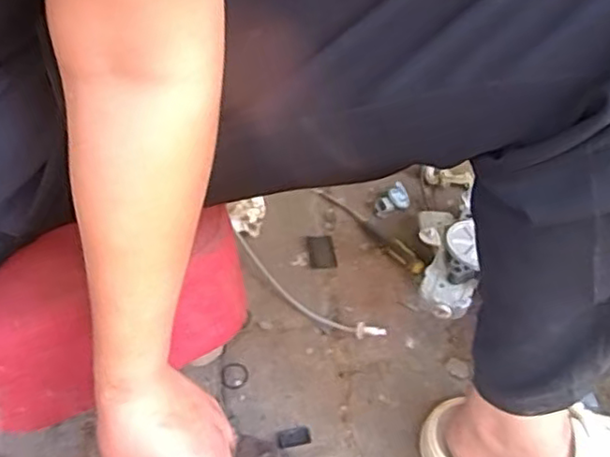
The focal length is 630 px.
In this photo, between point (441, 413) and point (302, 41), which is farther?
point (441, 413)

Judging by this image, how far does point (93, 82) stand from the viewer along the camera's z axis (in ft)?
0.96

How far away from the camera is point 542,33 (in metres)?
0.26

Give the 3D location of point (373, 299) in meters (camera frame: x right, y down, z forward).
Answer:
(0.074, 0.077, 0.689)

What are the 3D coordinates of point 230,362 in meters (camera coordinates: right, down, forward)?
(-0.075, 0.136, 0.642)

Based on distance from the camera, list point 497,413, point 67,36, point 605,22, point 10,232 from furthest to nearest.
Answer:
point 497,413 > point 10,232 > point 67,36 > point 605,22

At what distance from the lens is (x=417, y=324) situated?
671 millimetres

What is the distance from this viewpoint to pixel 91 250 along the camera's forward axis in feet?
1.17

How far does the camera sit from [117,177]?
0.31m

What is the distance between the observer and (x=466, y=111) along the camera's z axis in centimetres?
29.0

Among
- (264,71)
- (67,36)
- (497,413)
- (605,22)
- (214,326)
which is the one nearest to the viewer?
(605,22)

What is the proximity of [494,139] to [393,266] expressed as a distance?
1.390 feet

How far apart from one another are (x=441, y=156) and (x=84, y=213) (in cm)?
19.1

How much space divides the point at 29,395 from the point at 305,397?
0.824 ft

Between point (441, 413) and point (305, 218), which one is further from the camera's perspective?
point (305, 218)

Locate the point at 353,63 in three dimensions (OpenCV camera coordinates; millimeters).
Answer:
(23, -78, 299)

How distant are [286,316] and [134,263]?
1.148 ft

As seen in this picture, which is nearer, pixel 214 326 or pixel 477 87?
pixel 477 87

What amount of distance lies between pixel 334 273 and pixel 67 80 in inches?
17.65

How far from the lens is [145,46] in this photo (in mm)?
271

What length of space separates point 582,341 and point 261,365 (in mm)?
333

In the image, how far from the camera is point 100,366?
392 millimetres

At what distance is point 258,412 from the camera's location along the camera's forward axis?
2.013 ft
